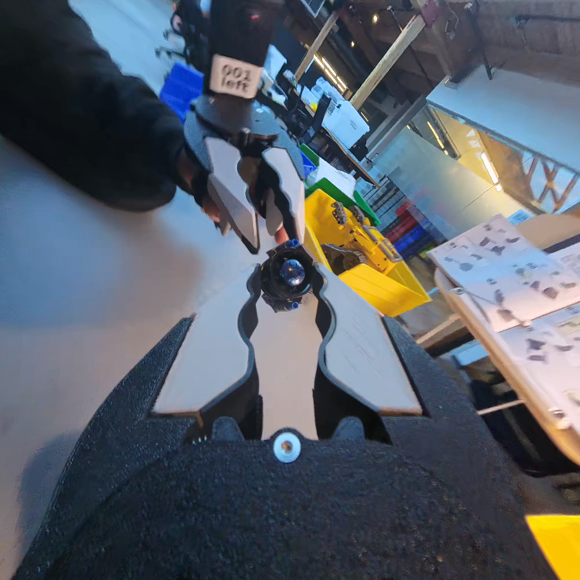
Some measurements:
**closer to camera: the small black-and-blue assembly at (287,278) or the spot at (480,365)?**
the small black-and-blue assembly at (287,278)

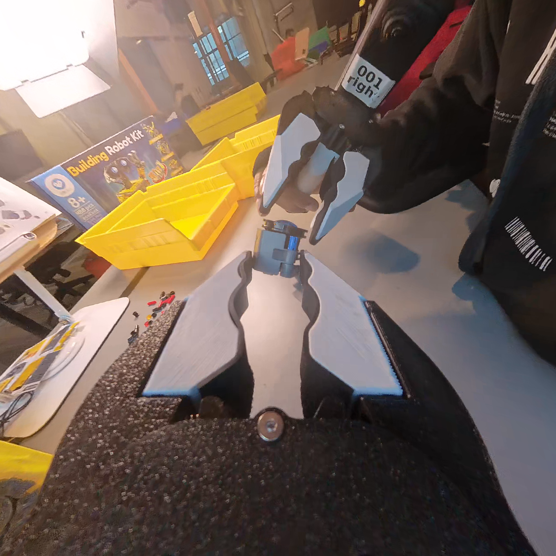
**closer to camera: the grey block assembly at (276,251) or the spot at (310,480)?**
the spot at (310,480)

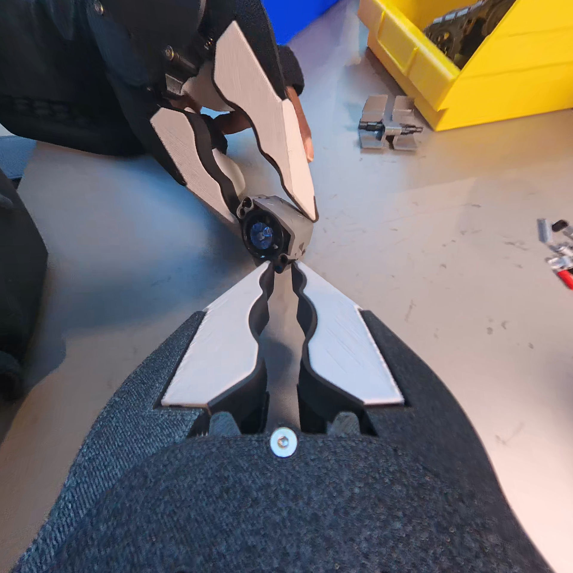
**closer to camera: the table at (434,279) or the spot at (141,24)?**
the spot at (141,24)

